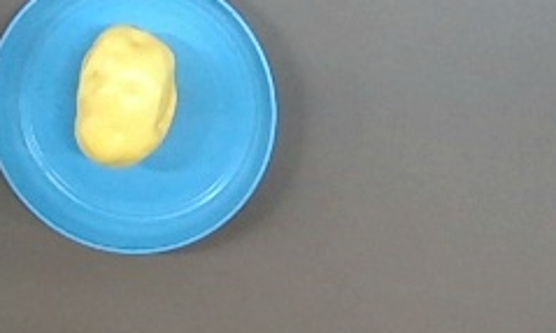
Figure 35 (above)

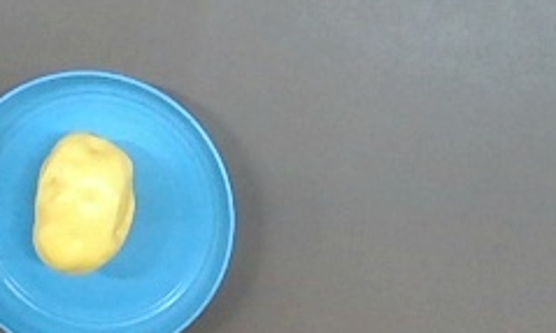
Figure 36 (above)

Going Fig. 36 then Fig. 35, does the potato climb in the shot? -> yes
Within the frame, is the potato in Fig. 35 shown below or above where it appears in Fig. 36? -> above
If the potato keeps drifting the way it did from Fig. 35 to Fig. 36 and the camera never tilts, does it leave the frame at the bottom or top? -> bottom
